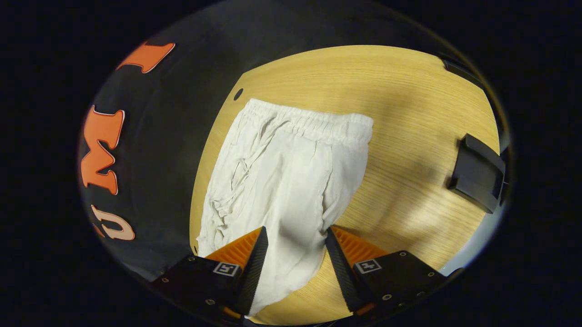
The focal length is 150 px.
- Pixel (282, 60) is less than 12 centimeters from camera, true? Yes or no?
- No
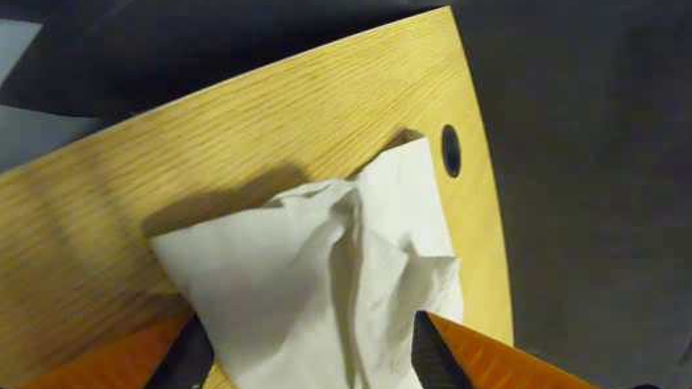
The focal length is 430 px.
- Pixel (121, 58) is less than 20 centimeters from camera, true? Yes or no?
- No
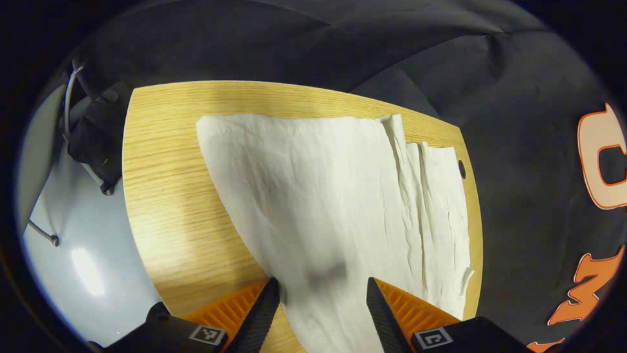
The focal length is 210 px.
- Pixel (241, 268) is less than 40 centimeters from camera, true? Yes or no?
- Yes
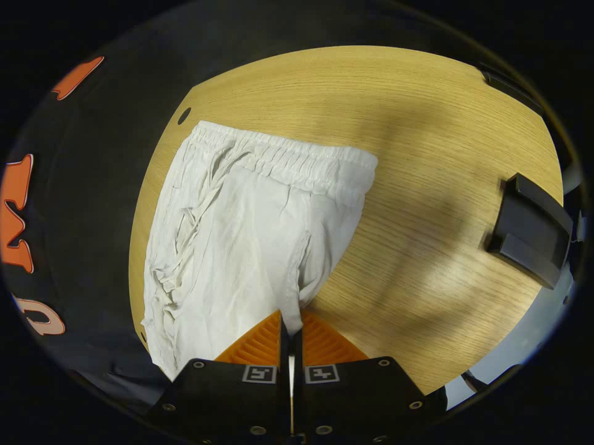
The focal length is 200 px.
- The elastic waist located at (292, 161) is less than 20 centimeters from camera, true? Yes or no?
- Yes
